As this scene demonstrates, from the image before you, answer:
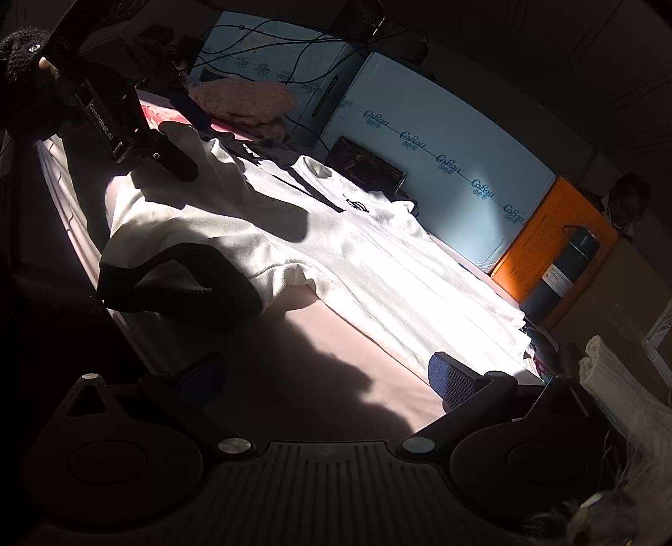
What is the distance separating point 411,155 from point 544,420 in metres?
0.581

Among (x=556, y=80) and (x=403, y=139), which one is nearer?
(x=403, y=139)

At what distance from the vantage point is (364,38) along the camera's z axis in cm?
58.7

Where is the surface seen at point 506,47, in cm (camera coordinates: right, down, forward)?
(191.6, -246.2, 221.4)

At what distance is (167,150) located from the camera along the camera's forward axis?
0.184 meters

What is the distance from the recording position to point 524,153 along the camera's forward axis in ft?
1.624

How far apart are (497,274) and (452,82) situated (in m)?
3.848

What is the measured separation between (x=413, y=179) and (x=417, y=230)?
188mm

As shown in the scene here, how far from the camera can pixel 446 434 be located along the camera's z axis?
0.062m

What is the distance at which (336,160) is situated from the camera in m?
0.588

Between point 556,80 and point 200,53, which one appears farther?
point 556,80

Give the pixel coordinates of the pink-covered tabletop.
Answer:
(318, 370)

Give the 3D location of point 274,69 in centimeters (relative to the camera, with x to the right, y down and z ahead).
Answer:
(-11.8, -48.5, 60.0)

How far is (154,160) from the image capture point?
0.630 feet

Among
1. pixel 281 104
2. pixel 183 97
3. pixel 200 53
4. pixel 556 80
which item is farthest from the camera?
pixel 556 80

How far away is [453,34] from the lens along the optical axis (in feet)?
8.728

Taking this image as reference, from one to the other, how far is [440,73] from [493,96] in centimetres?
75.0

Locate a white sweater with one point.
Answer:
[348, 251]

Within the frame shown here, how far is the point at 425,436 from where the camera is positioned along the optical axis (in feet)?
0.204
